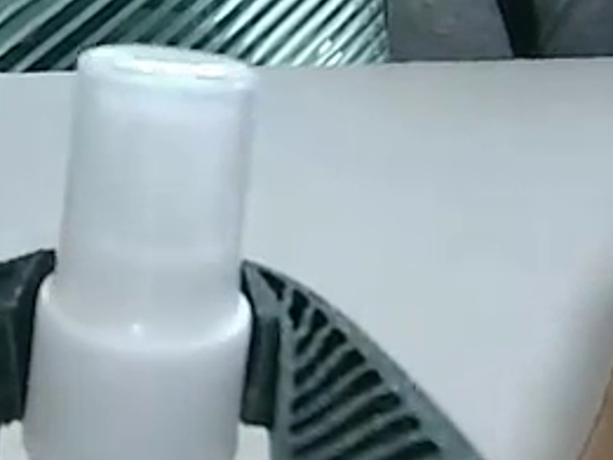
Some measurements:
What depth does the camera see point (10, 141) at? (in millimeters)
593 millimeters.
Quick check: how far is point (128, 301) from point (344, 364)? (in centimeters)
It comes to 2.4 centimeters.
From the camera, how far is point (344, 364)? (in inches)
Maybe 4.5 inches.
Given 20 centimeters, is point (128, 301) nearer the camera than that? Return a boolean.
True
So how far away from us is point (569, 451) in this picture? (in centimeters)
Point (569, 451) sits about 30.9 centimeters away.
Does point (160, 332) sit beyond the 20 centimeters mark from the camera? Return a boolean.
False
